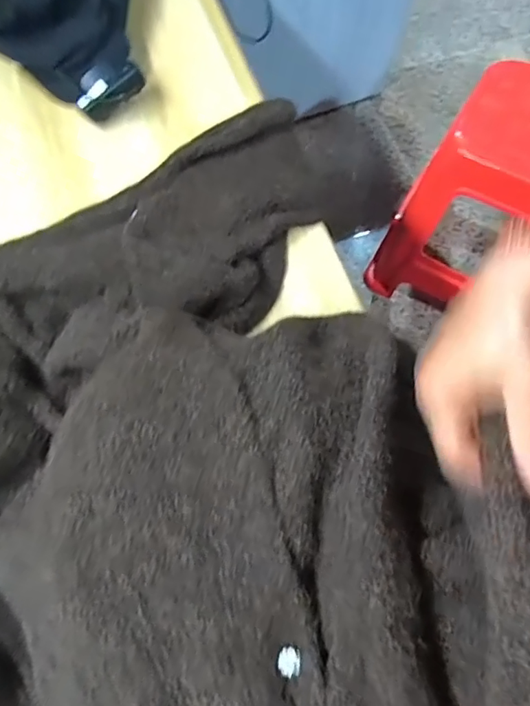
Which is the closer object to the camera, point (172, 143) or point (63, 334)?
point (63, 334)

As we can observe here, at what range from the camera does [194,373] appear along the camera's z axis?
41.9 cm

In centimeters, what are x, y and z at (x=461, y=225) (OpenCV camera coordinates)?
(57.7, -37.5, 152.7)

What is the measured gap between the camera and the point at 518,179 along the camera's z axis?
0.972m

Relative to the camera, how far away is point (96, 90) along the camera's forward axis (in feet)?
2.310

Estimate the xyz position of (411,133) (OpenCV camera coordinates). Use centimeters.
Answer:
(46.2, -69.2, 162.1)

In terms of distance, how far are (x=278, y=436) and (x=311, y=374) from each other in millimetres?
69

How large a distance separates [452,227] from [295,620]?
1.436 meters

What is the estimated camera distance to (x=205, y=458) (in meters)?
0.372

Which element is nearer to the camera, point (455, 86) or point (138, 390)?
point (138, 390)

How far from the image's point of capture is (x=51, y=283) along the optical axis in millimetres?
579

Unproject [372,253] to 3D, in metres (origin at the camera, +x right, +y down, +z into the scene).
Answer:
(0.297, -0.277, 1.441)

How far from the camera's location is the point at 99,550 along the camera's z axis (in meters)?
0.335

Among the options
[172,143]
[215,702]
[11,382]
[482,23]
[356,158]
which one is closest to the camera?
[215,702]

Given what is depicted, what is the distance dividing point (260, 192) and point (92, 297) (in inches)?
9.31

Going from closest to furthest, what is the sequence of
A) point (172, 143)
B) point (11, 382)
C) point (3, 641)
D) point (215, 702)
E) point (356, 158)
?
1. point (215, 702)
2. point (3, 641)
3. point (11, 382)
4. point (172, 143)
5. point (356, 158)

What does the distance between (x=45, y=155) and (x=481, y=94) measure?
2.763ft

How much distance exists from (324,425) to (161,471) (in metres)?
0.123

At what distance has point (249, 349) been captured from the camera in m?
0.447

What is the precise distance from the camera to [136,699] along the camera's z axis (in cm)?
32.1

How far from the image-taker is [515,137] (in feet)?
3.320

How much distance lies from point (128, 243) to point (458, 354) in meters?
0.402

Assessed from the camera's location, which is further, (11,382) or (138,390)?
(11,382)
